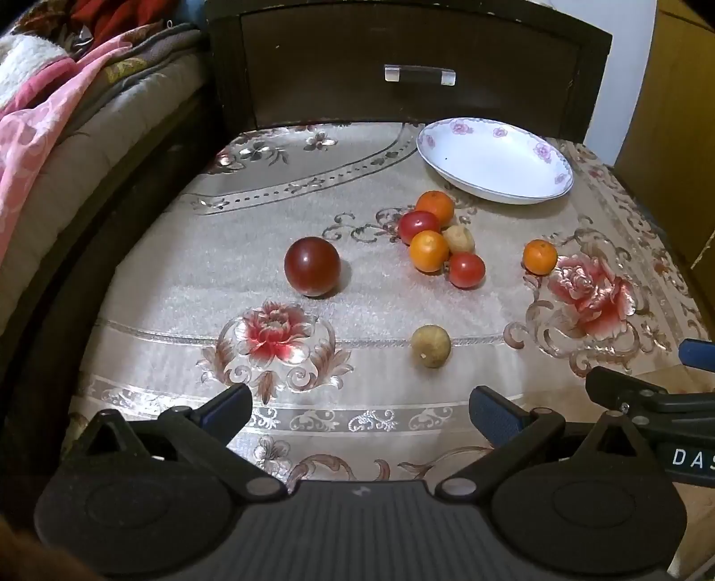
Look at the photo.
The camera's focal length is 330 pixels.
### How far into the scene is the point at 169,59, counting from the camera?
About 11 in

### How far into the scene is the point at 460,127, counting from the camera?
About 15 in

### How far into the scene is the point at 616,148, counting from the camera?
About 28 in

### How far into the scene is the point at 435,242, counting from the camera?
About 9 in

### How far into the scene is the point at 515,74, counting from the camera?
About 13 in

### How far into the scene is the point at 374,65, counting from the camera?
About 13 in

